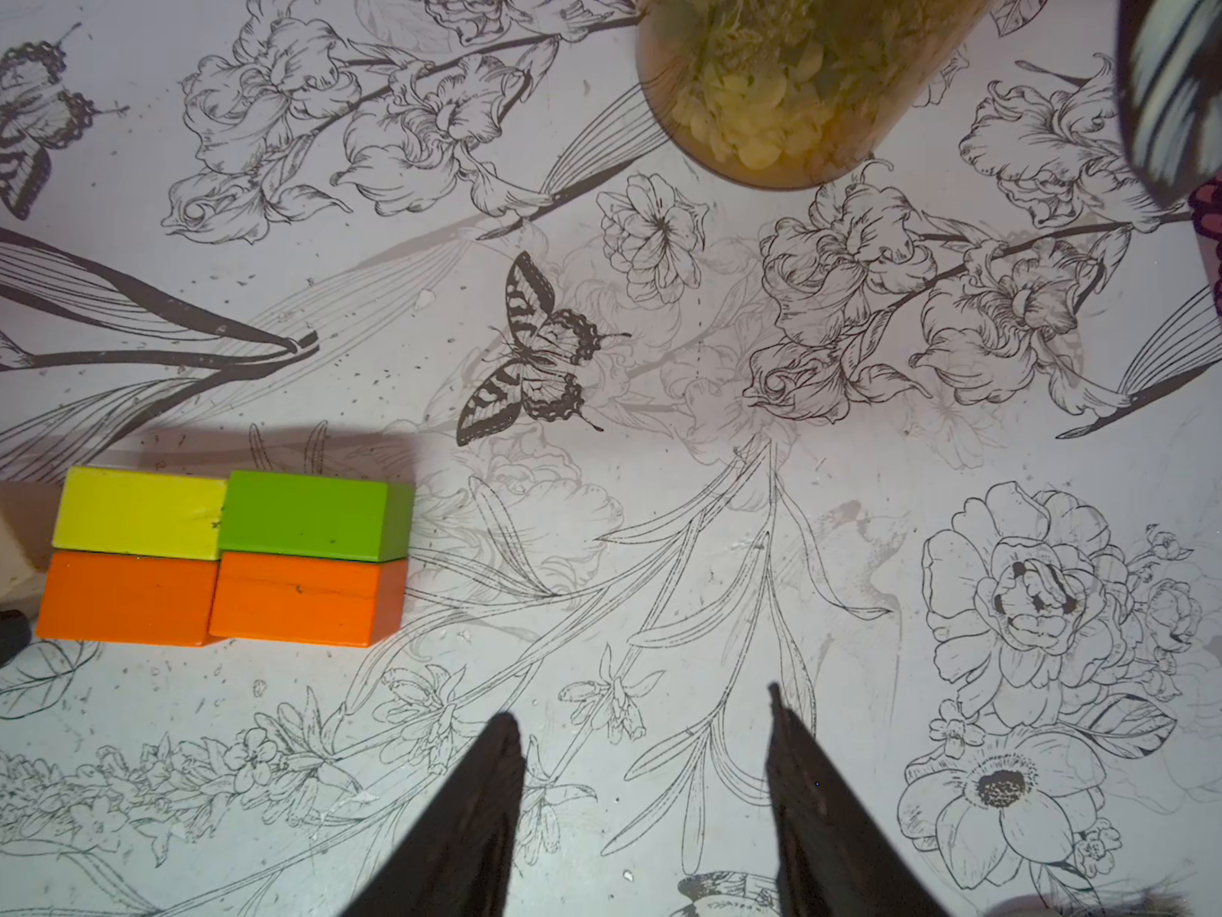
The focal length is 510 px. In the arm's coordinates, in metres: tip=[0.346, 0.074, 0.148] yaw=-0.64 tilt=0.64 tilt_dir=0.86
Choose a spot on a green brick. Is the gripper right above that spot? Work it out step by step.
Green brick: pixel (286, 513)
Going straight down, the gripper lands at: (631, 627)
Offset right in the picture ≈ -0.136 m
Offset up in the picture ≈ 0.044 m
Picture right, in the arm's axes = (cos(yaw), sin(yaw)) = (cos(-0.64), sin(-0.64)) = (0.802, -0.597)
Picture up, in the arm's axes = (-sin(yaw), cos(yaw)) = (0.597, 0.802)
Move = offset right * picture right + offset up * picture up = -0.136 * (0.802, -0.597) + 0.044 * (0.597, 0.802) = (-0.083, 0.116) m
Target = tip + move = (0.346, 0.074) + (-0.083, 0.116) = (0.263, 0.190) m
Distance to move = sqrt((-0.083)^2 + 0.116^2) = 0.143 m
Lined up (within 0.02 m)? 0.143 >= 0.02, so no
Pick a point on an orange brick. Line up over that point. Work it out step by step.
Orange brick: pixel (307, 600)
Going straight down, the gripper lands at: (631, 627)
Offset right in the picture ≈ -0.125 m
Offset up in the picture ≈ 0.014 m
Picture right, in the arm's axes = (cos(yaw), sin(yaw)) = (cos(-0.64), sin(-0.64)) = (0.802, -0.597)
Picture up, in the arm's axes = (-sin(yaw), cos(yaw)) = (0.597, 0.802)
Move = offset right * picture right + offset up * picture up = -0.125 * (0.802, -0.597) + 0.014 * (0.597, 0.802) = (-0.092, 0.086) m
Target = tip + move = (0.346, 0.074) + (-0.092, 0.086) = (0.254, 0.160) m
Distance to move = sqrt((-0.092)^2 + 0.086^2) = 0.126 m
Lined up to begin with (within 0.02 m)? 0.126 >= 0.02, so no
